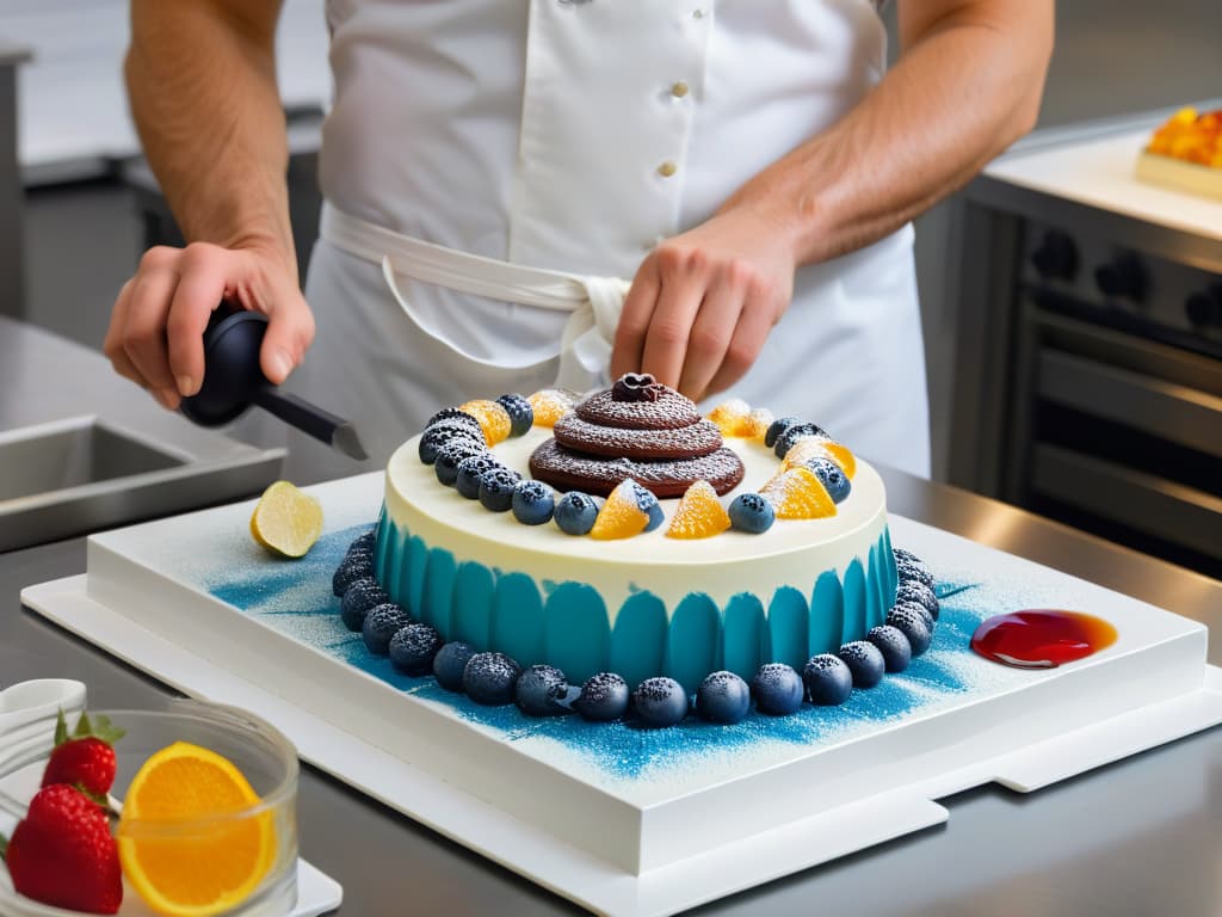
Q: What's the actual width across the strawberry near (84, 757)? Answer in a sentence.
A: It measures about 0.03 metres.
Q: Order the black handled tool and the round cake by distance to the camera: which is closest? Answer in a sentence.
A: The round cake is the nearer one.
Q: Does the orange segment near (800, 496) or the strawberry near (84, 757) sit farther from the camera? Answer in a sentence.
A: My answer is the orange segment.
